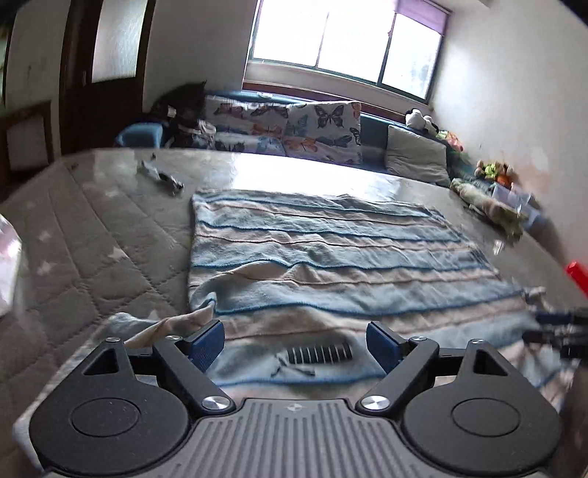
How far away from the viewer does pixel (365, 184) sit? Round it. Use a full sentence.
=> Pixel (365, 184) has a depth from the camera of 51 centimeters.
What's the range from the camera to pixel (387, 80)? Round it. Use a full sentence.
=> The photo places pixel (387, 80) at a depth of 238 centimeters.
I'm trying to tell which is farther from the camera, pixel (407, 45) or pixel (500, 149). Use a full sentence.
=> Between pixel (500, 149) and pixel (407, 45), the one that lies farther from the camera is pixel (407, 45).
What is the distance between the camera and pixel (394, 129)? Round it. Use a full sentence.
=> The camera is separated from pixel (394, 129) by 187 centimeters.
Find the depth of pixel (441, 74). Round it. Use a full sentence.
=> The estimated depth of pixel (441, 74) from the camera is 222 centimeters.
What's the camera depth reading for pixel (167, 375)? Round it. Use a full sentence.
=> As far as I can tell, pixel (167, 375) is 8 centimeters from the camera.
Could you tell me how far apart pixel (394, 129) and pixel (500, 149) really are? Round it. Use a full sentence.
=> The Euclidean distance from pixel (394, 129) to pixel (500, 149) measures 97 centimeters.
